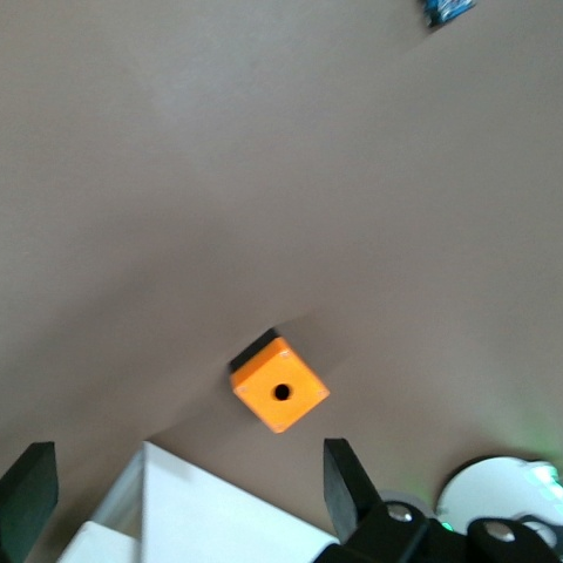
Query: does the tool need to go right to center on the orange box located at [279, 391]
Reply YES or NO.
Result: YES
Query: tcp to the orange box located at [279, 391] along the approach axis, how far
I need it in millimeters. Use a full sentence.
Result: The approach depth from the fingertips to the orange box located at [279, 391] is about 329 millimeters.
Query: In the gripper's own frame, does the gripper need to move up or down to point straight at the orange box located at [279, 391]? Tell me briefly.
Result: You'd move down.
